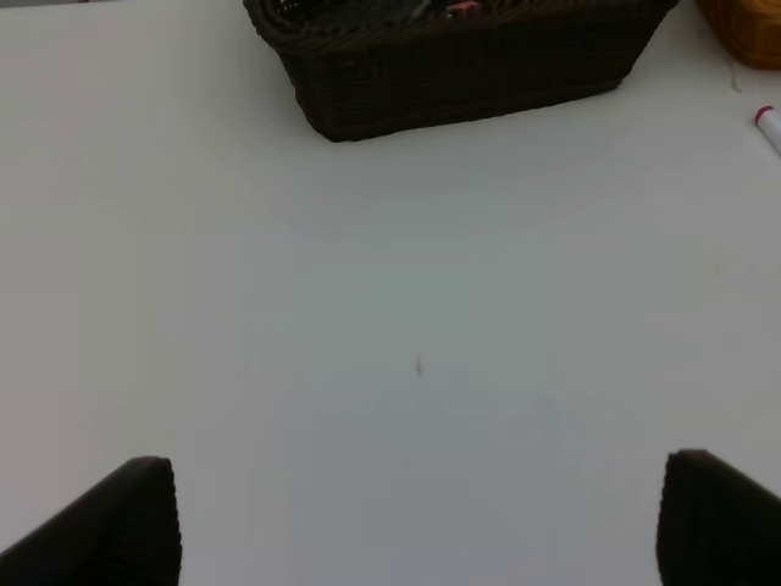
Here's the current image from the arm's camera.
| the dark brown basket seen at <464, 72> approach-axis distance ahead of gripper (cm) | 39.6 |
| left/right shift for the dark brown basket seen at <464, 72> (cm; use signs: + is right) | 4.2 |
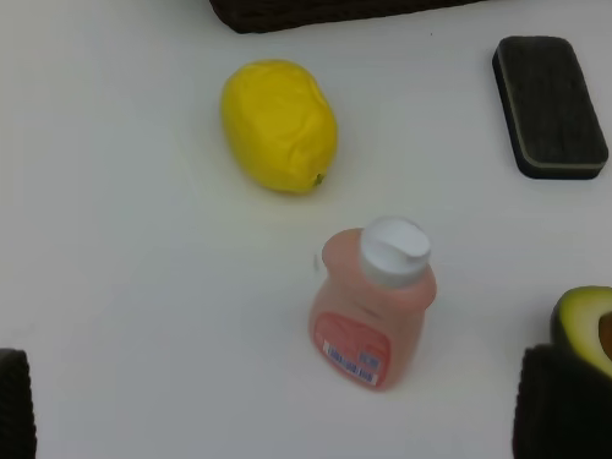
| the eraser seen at <547, 107> approach-axis distance ahead of gripper (cm) | 34.1 |
| left/right shift for the pink bottle seen at <372, 304> (cm; positive means right) | 5.0 |
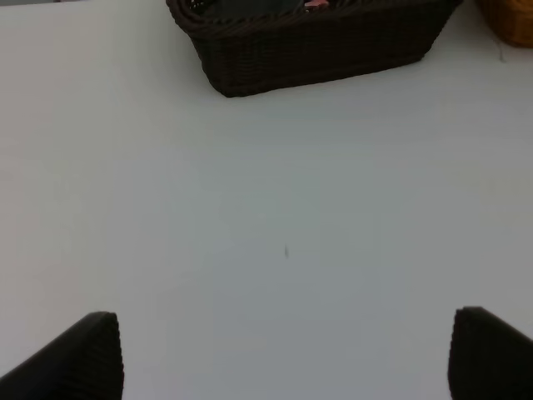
| the dark basket seen at <316, 46> approach-axis distance ahead of gripper (cm) | 39.2 |
| left/right shift for the dark basket seen at <316, 46> (cm; count right as positive) | 4.2 |
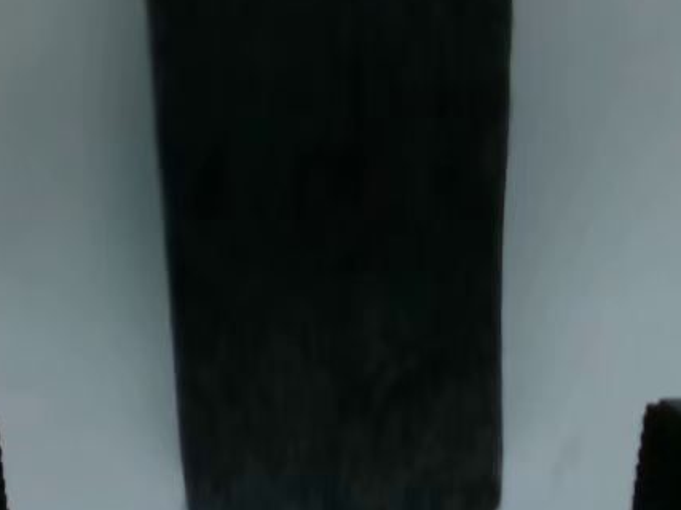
| the eraser seen at <327, 179> approach-axis distance ahead of gripper (cm) | 3.1 |
